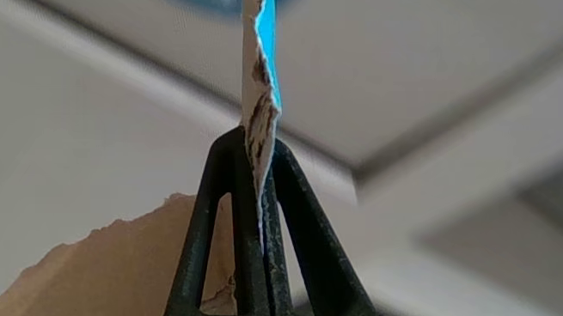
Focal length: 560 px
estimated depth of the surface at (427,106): 31 cm
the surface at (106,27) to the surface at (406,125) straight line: 17 cm
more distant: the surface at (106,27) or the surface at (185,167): The surface at (185,167)
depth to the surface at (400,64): 29 cm
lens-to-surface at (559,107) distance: 28 cm
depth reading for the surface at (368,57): 29 cm
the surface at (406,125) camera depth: 32 cm
